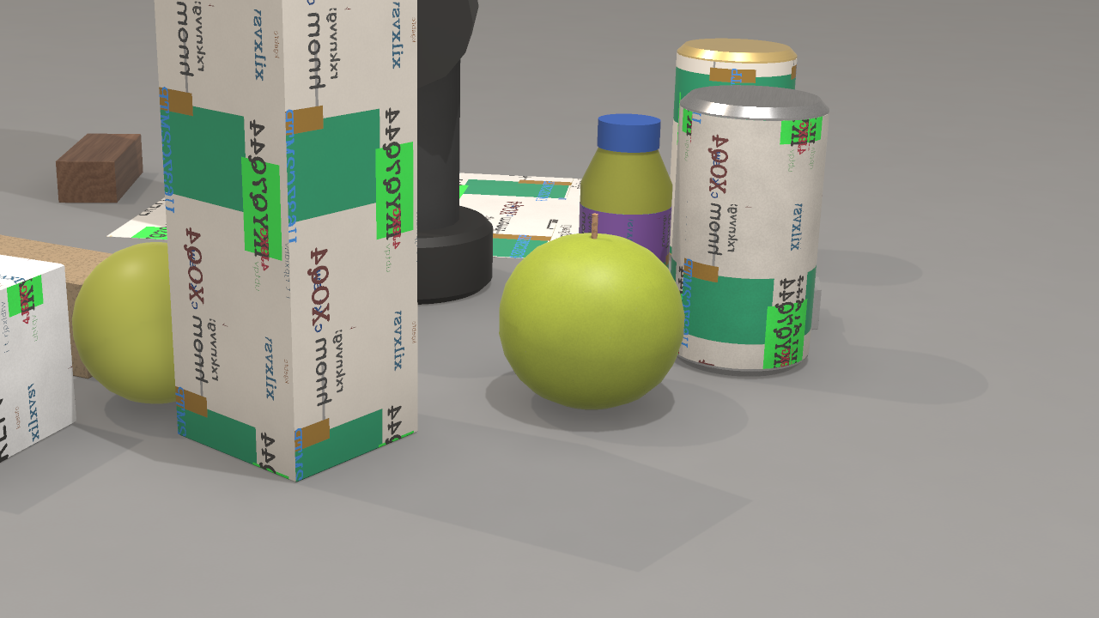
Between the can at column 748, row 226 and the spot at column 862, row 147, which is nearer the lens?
The can at column 748, row 226 is nearer.
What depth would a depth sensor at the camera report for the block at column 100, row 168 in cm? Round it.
Approximately 93cm.
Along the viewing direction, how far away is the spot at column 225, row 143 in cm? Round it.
The depth is 52cm.
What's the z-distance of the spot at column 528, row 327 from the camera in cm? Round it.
About 59cm from the camera.
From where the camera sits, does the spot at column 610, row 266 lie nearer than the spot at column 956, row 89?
yep
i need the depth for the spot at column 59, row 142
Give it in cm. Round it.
111cm from the camera.
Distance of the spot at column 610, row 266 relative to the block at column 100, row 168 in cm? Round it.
Roughly 46cm.
